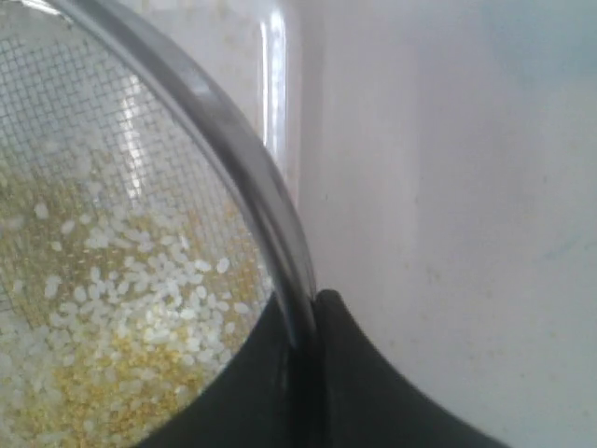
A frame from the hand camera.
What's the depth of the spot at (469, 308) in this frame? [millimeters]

Approximately 188 mm.

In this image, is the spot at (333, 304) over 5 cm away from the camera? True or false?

True.

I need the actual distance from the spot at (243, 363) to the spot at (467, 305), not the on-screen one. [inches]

Approximately 5.2 in.

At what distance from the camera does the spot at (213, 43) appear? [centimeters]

Approximately 17.6 cm.

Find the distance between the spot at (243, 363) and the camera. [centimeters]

Approximately 8.3 cm.

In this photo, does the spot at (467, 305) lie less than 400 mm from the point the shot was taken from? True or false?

True.

